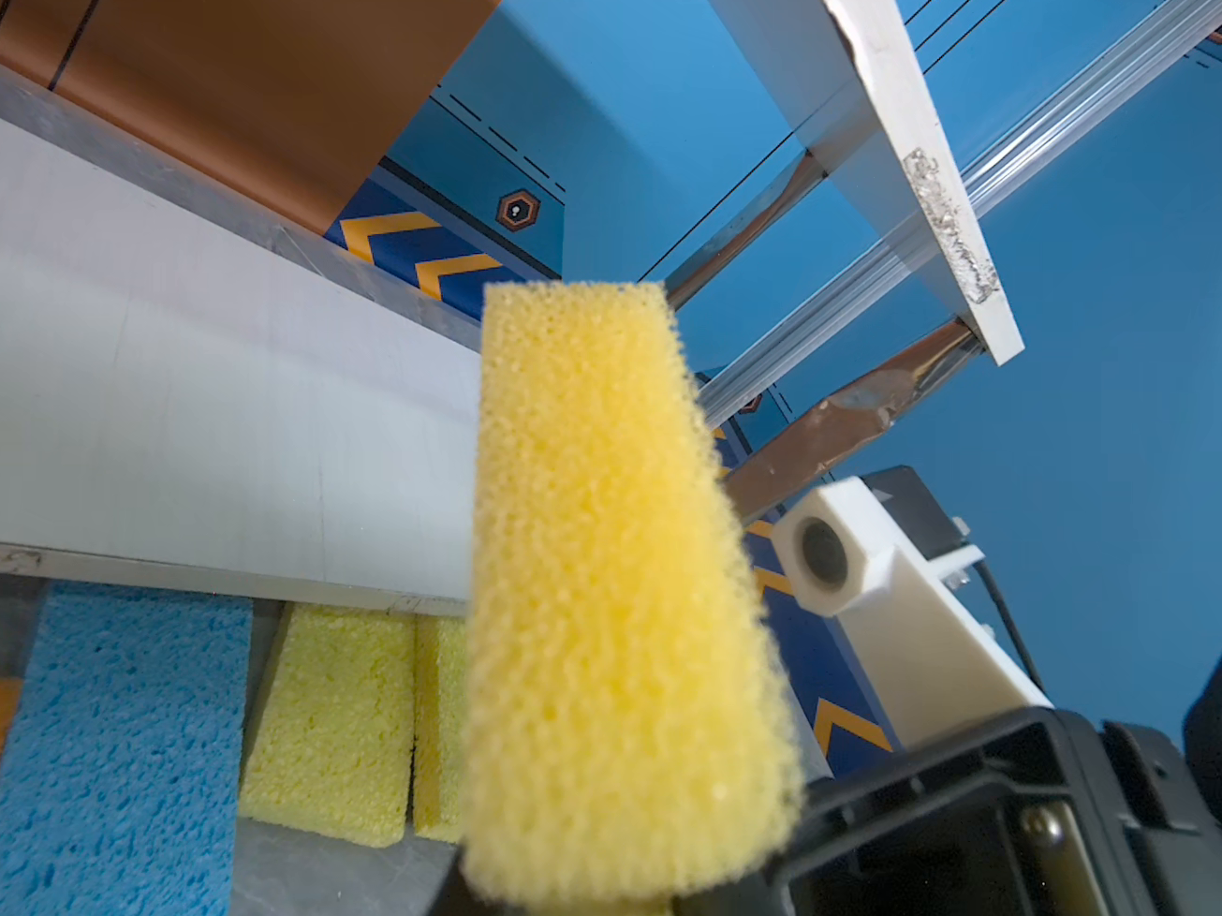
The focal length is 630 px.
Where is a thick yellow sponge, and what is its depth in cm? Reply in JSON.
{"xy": [326, 779], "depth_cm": 27.2}
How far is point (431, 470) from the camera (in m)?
0.37
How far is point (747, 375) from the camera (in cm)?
93.3
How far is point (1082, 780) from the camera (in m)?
0.12
